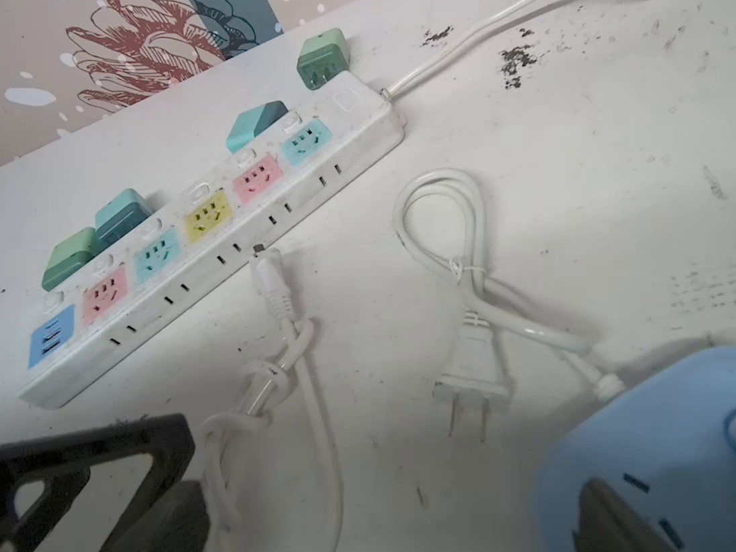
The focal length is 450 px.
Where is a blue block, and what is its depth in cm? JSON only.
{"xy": [125, 211], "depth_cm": 37.1}
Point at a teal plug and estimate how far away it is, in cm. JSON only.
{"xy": [255, 121], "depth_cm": 37.3}
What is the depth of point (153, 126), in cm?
51.8
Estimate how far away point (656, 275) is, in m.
0.204
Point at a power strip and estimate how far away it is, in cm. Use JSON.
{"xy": [192, 244], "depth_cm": 30.1}
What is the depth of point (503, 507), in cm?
17.5
